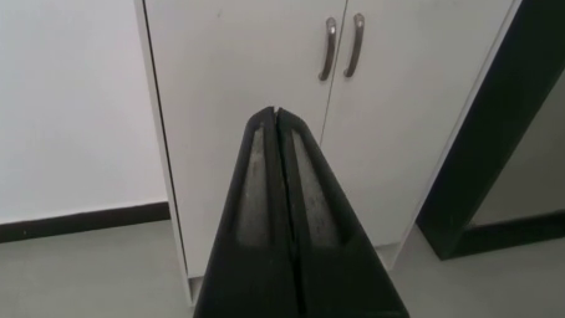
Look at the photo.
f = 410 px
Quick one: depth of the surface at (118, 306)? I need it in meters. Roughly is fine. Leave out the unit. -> 1.07
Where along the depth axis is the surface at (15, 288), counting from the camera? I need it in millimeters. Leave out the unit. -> 1064
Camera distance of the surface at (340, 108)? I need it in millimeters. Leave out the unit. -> 703
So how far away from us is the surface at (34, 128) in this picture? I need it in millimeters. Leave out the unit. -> 914
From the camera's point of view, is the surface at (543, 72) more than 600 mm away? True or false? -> true
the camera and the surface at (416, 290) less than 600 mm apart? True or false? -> false
